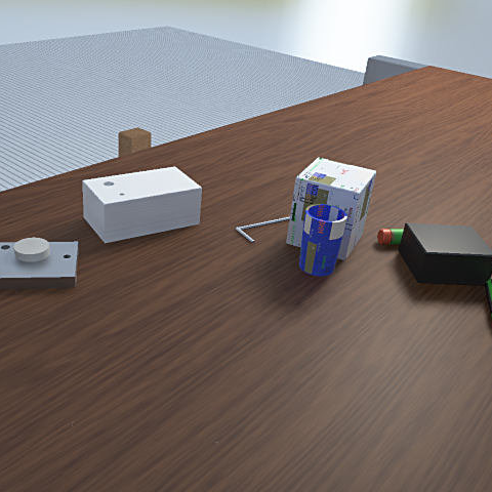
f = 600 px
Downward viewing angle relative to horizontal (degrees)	29°
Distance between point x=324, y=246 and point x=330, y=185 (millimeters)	62 millimetres
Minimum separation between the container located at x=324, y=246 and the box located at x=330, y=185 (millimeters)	8 millimetres
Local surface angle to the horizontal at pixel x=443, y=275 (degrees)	90°
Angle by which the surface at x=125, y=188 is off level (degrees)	0°
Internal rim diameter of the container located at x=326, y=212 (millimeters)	33 millimetres
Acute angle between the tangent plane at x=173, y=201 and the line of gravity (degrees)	0°
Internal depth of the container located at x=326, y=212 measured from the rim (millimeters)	53 millimetres
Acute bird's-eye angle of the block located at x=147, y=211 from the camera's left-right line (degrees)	33°
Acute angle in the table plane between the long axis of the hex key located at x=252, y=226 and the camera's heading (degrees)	54°
